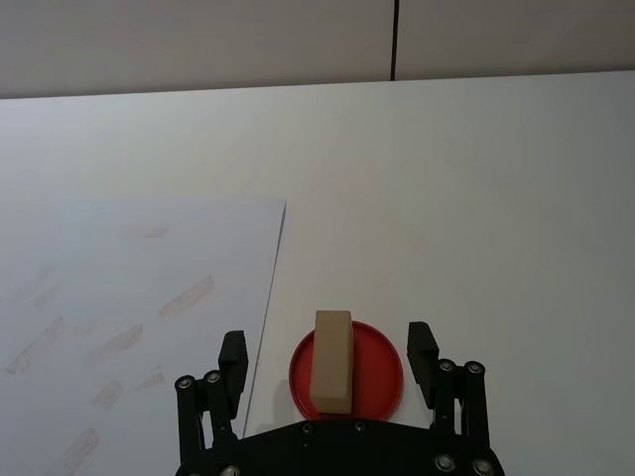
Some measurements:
**Tell me the distance from the camera to the stamp seen at column 333, row 361. Report lengths in millimeters.**
About 194 millimeters

**Taking point column 134, row 435 as the reference, how far behind it is point column 101, row 309 in depth? Report lengths in millimeters.**
About 54 millimeters

**Does the camera see point column 267, row 130 from a shorter distance than point column 317, row 244? Write 1 for yes and 0 for no.**
0

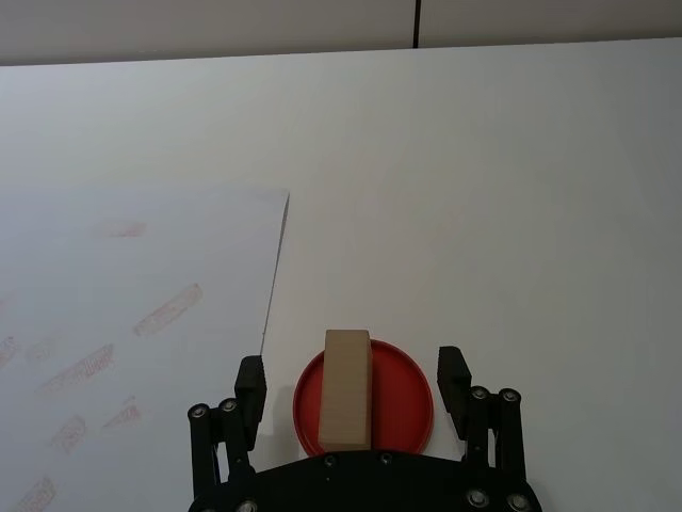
**Tell me the distance from the camera to the stamp seen at column 346, row 387. Report lengths in millimeters.**
About 168 millimeters

**Taking point column 32, row 448 as the reference, how far behind it is the paper seen at column 129, row 309 in depth? Report lengths in millimeters.**
About 41 millimeters

**Does the camera see point column 75, row 298 from a shorter distance than point column 181, row 422? Write 1 for yes and 0 for no.**
0

